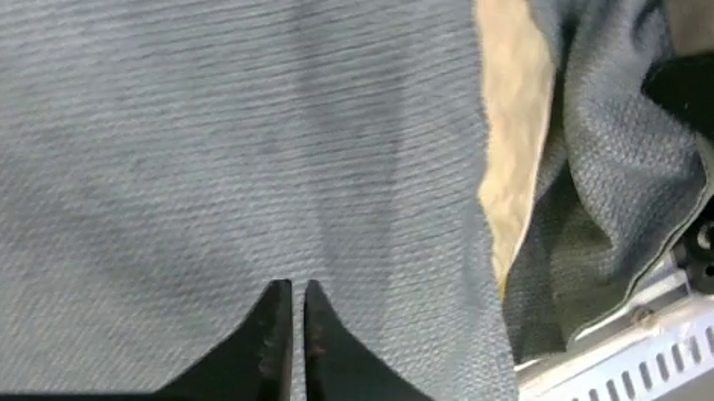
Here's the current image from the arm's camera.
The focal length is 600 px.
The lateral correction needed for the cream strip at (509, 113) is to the right.
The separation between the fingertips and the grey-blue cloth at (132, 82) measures 77 mm.
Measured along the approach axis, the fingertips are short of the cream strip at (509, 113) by 67 mm.
